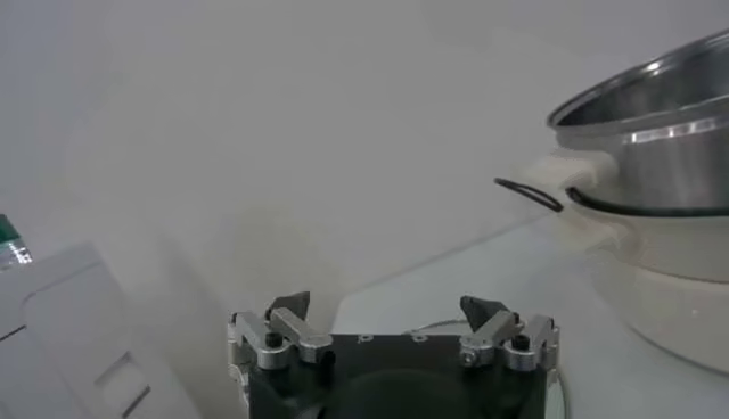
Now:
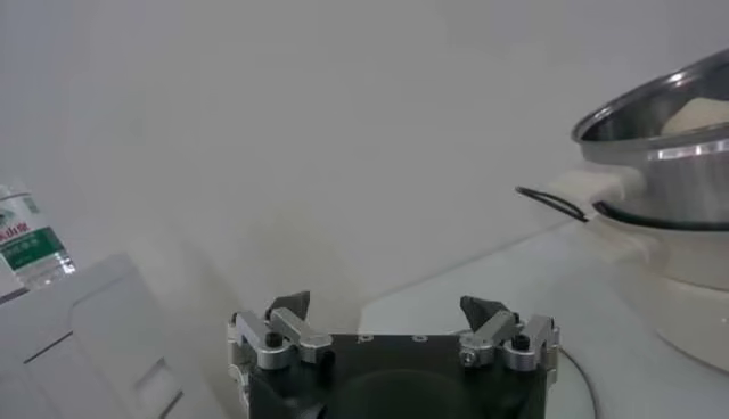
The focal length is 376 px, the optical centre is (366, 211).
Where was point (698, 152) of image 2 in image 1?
[671, 134]
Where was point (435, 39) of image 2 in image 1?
[415, 26]
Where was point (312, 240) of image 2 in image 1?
[288, 232]
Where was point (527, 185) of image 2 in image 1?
[505, 176]
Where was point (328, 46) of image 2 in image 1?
[305, 31]
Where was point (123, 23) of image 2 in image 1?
[87, 0]
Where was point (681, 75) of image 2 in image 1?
[658, 64]
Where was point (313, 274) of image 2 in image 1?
[291, 270]
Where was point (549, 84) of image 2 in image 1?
[529, 75]
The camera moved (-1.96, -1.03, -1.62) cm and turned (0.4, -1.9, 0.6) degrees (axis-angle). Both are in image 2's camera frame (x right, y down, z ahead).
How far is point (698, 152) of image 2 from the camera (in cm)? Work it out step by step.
Match in image 1: (671, 134)
Lens distortion: small
Without the rotation = (671, 134) rotated by (-0.4, 1.9, -0.6) degrees = (691, 131)
Disparity in y = 131 - 152 = -21 px
Pixels from centre = 131 - 211 = -80 px
Depth = (focal length * move down - pixels from centre * move ahead) / disparity = (376 * (-1.03) - (-80) * (-1.62)) / (-21) = (-387.28 - 129.6) / (-21) = -516.88 / (-21) = 24.6 cm
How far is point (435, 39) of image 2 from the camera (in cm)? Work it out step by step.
Match in image 1: (415, 26)
Lens distortion: small
Without the rotation = (415, 26) rotated by (-0.4, 1.9, -0.6) degrees = (426, 28)
Disparity in y = 28 - 39 = -11 px
Pixels from centre = 28 - 211 = -183 px
Depth = (focal length * move down - pixels from centre * move ahead) / disparity = (376 * (-1.03) - (-183) * (-1.62)) / (-11) = (-387.28 - 296.46) / (-11) = -683.74 / (-11) = 62.2 cm
